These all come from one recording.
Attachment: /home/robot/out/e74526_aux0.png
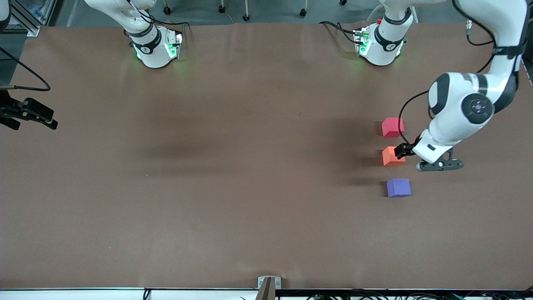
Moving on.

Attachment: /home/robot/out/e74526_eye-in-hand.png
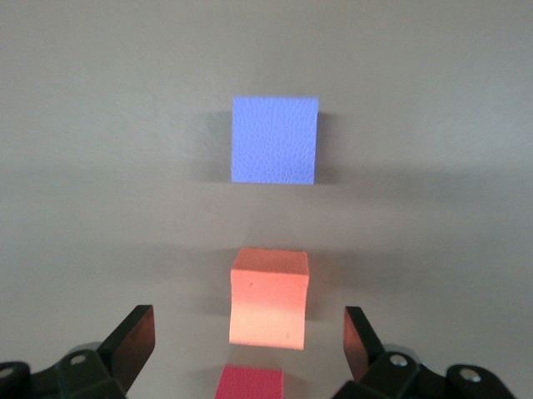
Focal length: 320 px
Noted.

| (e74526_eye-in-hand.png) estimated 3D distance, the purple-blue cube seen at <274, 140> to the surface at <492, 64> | 7.8in. |
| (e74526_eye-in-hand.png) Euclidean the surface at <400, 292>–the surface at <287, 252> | 4.5in. |
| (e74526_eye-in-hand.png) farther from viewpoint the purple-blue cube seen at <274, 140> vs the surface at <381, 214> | The surface at <381, 214>. |
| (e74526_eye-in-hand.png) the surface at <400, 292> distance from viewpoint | 11.9in. |
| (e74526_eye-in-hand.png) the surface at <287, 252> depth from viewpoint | 11.8in. |
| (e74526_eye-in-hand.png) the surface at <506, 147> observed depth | 10.9in. |
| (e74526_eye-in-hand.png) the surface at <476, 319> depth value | 11.9in. |
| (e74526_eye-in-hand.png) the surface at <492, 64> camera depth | 10.5in. |
